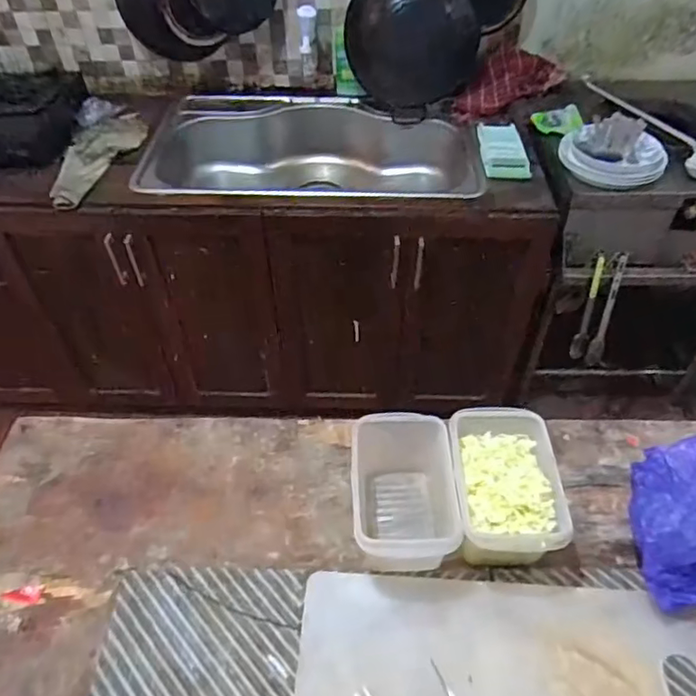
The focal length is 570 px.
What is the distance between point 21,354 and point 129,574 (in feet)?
4.388

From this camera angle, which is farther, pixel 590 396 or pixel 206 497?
pixel 590 396

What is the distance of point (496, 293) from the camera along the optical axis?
1.461 m

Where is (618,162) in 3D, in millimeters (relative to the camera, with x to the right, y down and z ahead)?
(597, -408, 1255)

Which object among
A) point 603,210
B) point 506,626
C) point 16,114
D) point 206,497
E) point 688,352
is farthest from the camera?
point 688,352

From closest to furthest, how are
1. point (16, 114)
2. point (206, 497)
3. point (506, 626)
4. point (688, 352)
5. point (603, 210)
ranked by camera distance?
point (506, 626), point (206, 497), point (603, 210), point (16, 114), point (688, 352)

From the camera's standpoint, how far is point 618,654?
547mm

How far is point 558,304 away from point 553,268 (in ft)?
0.404

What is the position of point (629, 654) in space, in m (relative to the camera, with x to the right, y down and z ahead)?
(0.271, 0.294, 0.548)

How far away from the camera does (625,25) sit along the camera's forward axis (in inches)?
58.75

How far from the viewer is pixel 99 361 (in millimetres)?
1677

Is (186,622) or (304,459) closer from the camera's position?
(186,622)

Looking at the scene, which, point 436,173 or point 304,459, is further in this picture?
point 436,173

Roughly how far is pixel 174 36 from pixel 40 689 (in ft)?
5.091

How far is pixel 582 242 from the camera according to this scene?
4.400ft

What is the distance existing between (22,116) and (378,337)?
3.659 ft

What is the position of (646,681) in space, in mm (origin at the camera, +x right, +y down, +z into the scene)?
(281, 313, 535)

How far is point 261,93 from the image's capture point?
163.2 cm

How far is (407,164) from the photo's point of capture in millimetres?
1645

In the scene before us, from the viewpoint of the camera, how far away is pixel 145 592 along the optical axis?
60.3 cm

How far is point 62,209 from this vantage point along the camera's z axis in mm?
1266

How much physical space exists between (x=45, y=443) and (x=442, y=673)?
55.0 cm

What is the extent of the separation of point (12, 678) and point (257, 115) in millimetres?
1468
